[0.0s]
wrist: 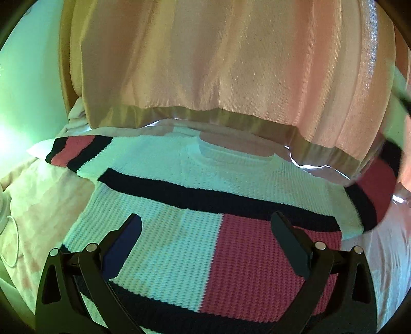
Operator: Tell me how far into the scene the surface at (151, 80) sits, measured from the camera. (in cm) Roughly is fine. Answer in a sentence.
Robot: It's roughly 35 centimeters from the lens.
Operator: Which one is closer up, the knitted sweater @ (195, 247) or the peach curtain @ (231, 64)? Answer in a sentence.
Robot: I'd say the knitted sweater.
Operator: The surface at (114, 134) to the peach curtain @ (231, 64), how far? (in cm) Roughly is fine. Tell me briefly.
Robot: About 36 centimeters, straight-line.
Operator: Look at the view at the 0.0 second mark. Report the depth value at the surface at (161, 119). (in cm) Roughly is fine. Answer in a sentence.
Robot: The depth is 44 centimeters.
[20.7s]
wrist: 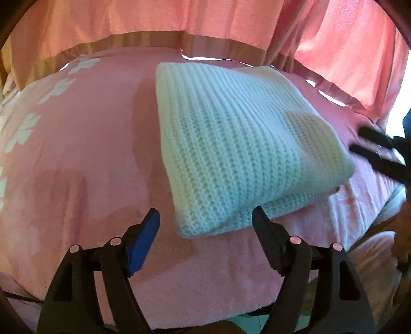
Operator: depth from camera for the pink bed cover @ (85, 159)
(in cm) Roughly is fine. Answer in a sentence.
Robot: Its depth is about 16 centimeters.
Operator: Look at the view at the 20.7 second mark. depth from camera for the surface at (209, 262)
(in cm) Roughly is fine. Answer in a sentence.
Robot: I'd say 13 centimeters.
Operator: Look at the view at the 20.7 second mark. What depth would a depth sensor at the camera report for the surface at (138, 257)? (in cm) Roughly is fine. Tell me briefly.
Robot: Around 7 centimeters.
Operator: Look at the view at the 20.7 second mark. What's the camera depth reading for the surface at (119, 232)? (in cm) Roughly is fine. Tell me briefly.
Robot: Close to 13 centimeters.
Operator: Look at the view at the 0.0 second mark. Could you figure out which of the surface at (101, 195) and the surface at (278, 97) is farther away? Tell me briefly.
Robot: The surface at (278, 97).
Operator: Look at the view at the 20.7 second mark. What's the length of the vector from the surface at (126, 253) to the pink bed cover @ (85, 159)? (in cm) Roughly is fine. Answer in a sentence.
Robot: They're about 16 centimeters apart.
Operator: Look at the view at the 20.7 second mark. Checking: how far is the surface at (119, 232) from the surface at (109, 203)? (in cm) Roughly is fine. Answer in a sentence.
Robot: That's roughly 3 centimeters.
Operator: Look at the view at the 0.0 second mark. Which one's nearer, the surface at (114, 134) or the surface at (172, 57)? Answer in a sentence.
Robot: It looks like the surface at (172, 57) is nearer.
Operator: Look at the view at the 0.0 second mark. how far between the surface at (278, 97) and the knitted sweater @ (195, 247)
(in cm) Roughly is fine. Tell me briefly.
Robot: Just about 39 centimeters.
